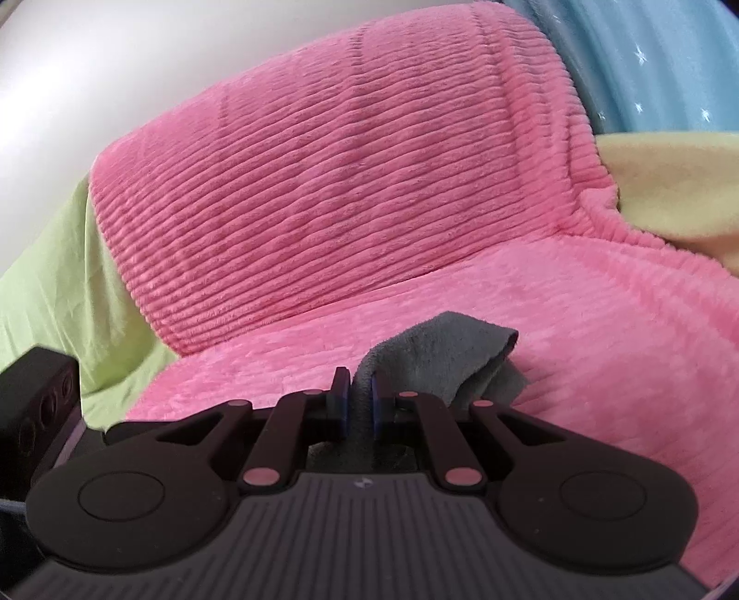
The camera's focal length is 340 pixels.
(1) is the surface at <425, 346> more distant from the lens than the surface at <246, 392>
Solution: no
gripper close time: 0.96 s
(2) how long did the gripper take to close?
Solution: The gripper took 0.96 s to close.
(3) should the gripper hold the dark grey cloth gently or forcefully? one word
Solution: Gently
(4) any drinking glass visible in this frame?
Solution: No, there's no drinking glass in view.
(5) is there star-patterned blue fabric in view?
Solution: Yes, at the top right.
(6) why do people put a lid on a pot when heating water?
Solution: A lid traps heat and steam, so the water boils sooner.
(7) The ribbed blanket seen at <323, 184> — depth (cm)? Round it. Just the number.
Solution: 46
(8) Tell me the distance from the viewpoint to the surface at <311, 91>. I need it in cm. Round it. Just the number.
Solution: 43
